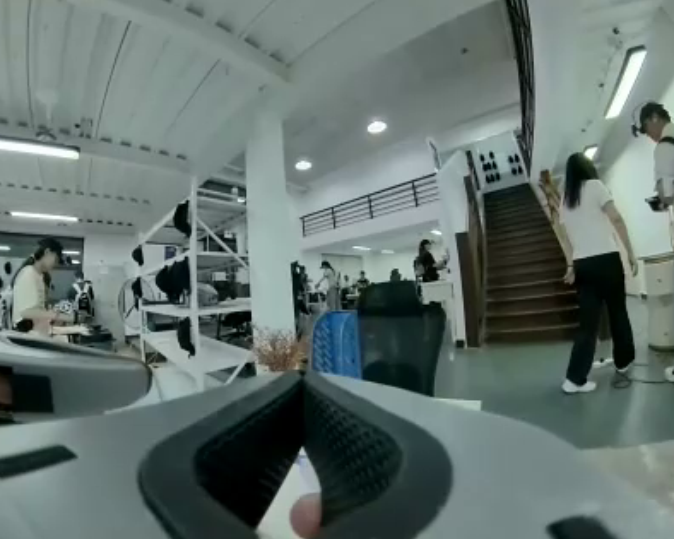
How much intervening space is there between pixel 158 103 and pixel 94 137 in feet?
3.33

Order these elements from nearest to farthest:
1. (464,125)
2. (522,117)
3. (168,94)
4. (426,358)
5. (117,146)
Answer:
(426,358), (168,94), (117,146), (522,117), (464,125)

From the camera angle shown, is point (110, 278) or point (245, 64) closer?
point (245, 64)

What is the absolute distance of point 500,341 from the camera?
274.9cm

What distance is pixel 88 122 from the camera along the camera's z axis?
161.7cm

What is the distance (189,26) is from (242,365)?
2.36 m

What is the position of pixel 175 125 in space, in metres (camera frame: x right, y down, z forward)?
(-1.654, -1.486, 2.113)

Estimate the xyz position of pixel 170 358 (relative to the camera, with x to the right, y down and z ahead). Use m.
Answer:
(-1.370, 0.777, 1.854)

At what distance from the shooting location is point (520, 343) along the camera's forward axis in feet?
8.43

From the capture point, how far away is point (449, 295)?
301.6cm

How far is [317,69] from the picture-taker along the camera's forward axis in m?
1.57

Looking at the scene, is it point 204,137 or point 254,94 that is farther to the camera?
point 204,137

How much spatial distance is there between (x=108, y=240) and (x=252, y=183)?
5.15m

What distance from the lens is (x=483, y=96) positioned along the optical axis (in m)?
5.26

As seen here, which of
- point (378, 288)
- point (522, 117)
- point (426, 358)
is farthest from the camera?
point (522, 117)

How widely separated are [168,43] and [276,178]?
4.368 ft

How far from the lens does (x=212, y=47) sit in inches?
47.27

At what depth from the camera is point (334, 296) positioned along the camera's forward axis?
643.0cm

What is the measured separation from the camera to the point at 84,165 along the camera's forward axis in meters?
2.28

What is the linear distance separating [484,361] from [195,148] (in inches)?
152.48

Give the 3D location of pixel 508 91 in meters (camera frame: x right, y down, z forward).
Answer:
(4.291, -4.132, 4.902)

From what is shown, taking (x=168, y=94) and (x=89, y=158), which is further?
(x=89, y=158)

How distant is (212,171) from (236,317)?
2427 millimetres
